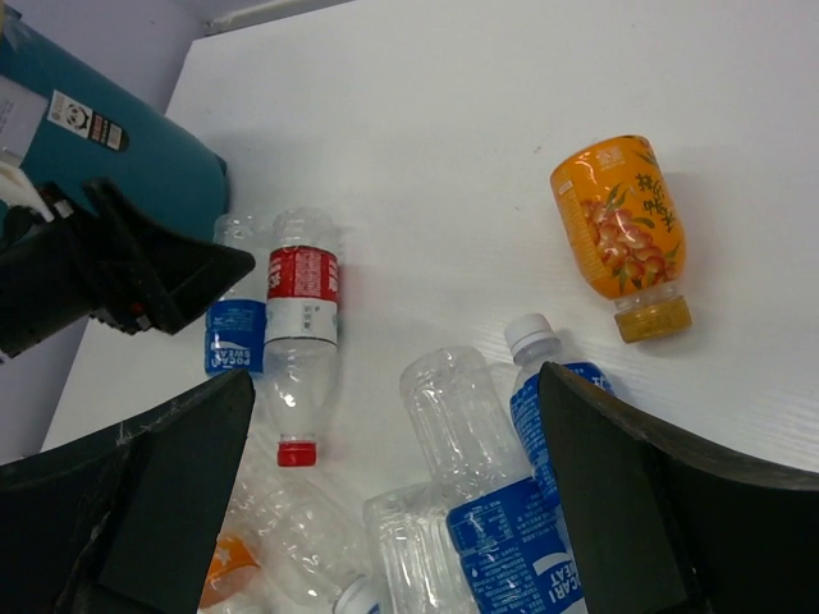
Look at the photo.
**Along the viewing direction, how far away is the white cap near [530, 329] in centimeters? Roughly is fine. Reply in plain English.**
From the lens, the white cap near [530, 329] is about 32cm away.

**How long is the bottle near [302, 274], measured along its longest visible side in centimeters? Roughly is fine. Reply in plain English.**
The object referred to as the bottle near [302, 274] is roughly 22cm long.

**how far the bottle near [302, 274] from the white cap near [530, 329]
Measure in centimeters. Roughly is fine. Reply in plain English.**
Measured point to point, the bottle near [302, 274] and the white cap near [530, 329] are 21cm apart.

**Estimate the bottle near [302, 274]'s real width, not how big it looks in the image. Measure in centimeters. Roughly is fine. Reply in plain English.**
The breadth of the bottle near [302, 274] is about 6cm.

